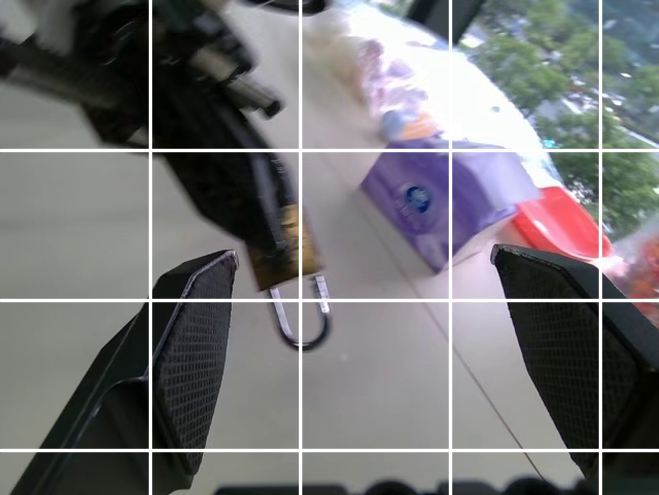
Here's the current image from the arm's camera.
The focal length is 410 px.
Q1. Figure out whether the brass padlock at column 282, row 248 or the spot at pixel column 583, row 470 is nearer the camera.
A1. The spot at pixel column 583, row 470

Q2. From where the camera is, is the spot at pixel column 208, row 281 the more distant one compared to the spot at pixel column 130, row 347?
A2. Yes

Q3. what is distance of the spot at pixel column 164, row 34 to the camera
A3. 120 millimetres

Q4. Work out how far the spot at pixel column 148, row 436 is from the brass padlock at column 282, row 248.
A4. 75 millimetres

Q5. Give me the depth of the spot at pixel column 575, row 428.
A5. 71 millimetres

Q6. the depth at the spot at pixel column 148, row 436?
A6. 62 millimetres

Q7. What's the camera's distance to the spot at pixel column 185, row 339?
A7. 69 millimetres

